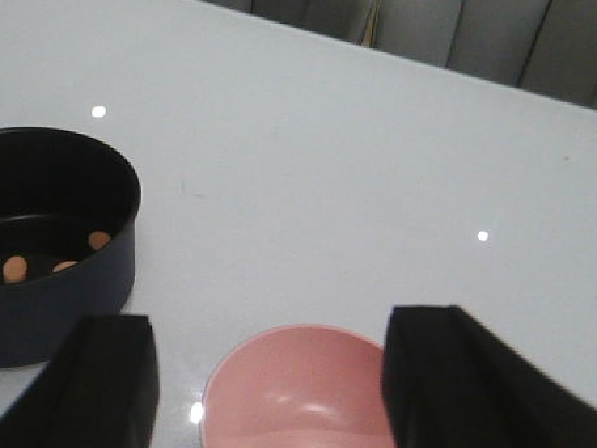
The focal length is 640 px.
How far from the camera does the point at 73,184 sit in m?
0.50

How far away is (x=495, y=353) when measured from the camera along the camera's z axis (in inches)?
3.60

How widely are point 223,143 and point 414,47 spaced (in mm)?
520

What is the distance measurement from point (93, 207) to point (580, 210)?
44.6cm

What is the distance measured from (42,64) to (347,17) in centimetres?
50.0

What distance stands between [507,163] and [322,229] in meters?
0.23

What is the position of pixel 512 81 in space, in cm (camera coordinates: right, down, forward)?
(35.5, -23.7, 108.0)

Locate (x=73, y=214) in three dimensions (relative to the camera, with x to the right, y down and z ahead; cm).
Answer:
(-18.5, -0.8, 52.1)

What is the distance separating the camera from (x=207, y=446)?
38.5 cm

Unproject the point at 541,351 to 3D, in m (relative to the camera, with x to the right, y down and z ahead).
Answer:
(0.178, 0.093, 0.493)

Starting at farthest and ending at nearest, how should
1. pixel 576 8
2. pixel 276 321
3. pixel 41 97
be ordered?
pixel 576 8
pixel 41 97
pixel 276 321

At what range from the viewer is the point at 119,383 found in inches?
3.33

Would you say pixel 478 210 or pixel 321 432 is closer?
pixel 321 432

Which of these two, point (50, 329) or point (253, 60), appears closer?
point (50, 329)

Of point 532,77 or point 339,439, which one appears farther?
point 532,77

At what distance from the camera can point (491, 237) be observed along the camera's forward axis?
1.909 ft

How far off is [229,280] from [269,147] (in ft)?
0.62

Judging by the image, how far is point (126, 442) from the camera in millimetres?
77

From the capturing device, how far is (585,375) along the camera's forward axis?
48.2cm

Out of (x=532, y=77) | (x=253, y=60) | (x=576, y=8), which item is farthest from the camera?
(x=532, y=77)

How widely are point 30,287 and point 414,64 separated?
1.918 ft

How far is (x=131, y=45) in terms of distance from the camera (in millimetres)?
774

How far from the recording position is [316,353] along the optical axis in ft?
1.37
